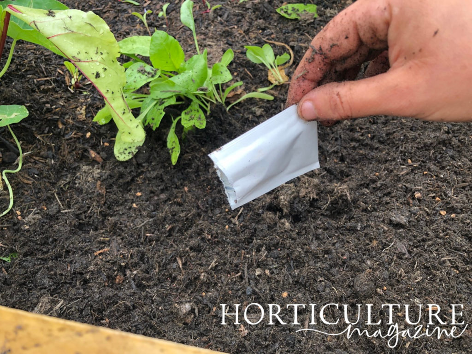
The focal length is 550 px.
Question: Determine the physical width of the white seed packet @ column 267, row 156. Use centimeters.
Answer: Around 4.1 centimetres

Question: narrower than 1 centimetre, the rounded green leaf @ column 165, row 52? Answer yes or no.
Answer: No

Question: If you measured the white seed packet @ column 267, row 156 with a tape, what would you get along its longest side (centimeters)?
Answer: Around 7.2 centimetres

